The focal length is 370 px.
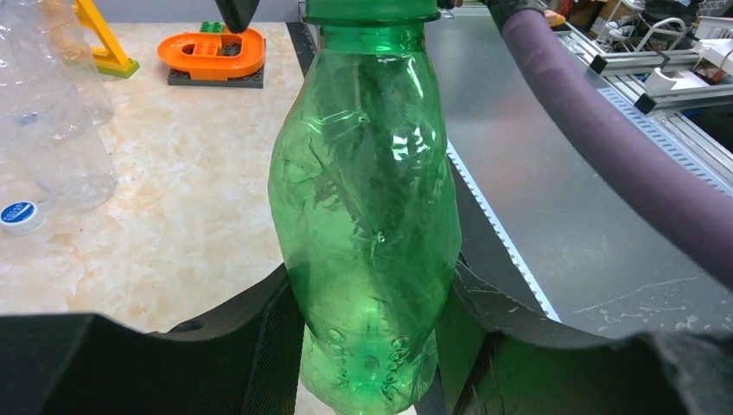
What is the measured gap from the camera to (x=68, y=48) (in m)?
0.386

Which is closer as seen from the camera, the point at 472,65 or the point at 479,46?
the point at 472,65

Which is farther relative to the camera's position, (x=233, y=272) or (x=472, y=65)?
(x=472, y=65)

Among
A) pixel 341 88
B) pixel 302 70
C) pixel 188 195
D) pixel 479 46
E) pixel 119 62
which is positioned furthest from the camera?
pixel 479 46

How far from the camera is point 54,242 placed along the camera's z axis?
0.346m

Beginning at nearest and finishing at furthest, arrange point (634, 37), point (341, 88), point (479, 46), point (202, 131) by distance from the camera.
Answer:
point (341, 88)
point (202, 131)
point (479, 46)
point (634, 37)

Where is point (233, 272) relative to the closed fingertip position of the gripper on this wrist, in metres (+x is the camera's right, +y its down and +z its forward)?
(-0.132, 0.042, 0.204)

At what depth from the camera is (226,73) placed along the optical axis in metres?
0.519

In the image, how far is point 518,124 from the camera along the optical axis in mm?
562

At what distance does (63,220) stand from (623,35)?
9.888 feet

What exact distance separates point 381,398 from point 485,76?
2.034ft

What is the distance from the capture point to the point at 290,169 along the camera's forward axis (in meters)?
0.096

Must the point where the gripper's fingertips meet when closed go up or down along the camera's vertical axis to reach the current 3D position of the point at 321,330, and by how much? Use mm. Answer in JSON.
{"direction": "down", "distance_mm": 18}

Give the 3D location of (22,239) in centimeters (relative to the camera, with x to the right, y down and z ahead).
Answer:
(-32.5, 2.9, 34.4)

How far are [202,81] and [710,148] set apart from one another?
790mm

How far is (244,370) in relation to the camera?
0.208ft

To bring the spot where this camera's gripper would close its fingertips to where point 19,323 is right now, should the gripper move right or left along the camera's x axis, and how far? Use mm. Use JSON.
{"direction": "left", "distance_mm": 31}

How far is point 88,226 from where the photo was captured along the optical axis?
361mm

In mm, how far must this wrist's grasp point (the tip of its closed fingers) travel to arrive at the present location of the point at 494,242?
297

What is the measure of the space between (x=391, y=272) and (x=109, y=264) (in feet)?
1.137

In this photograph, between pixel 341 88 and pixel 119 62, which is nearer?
pixel 341 88

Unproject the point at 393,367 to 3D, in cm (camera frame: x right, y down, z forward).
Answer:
(0.7, 5.1, 11.8)

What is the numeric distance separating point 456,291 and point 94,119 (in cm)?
51.0

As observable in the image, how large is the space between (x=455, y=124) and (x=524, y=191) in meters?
0.143

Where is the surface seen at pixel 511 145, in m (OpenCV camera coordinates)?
(0.197, -0.088, 0.530)

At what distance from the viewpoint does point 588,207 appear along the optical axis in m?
0.469

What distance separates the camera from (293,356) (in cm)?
10.7
